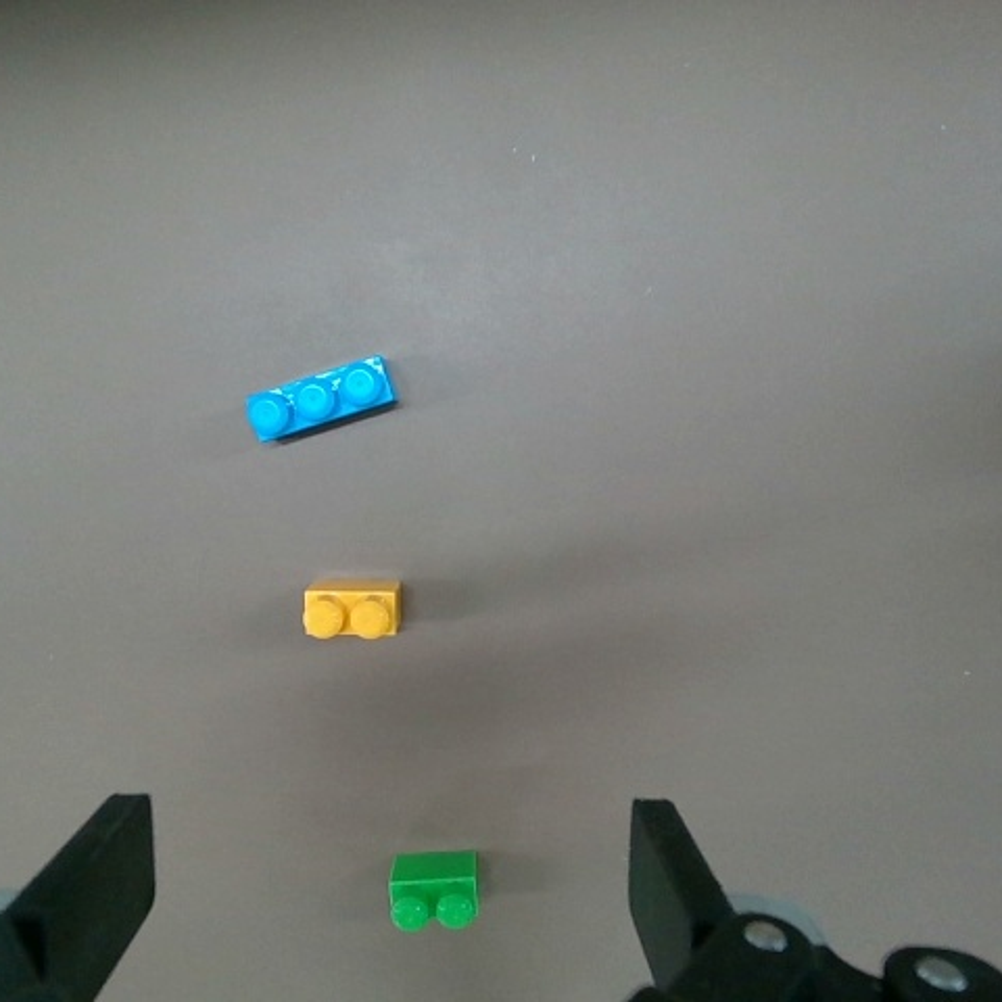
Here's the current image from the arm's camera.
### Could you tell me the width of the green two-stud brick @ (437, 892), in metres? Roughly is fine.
roughly 0.06 metres

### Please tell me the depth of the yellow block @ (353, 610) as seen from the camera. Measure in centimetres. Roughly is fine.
Looks like 54 centimetres.

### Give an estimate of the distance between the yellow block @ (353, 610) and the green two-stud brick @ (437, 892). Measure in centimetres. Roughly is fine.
They're about 21 centimetres apart.

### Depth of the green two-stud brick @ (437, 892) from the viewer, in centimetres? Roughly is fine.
Close to 57 centimetres.

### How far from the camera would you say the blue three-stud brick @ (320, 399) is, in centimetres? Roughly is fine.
Looks like 53 centimetres.

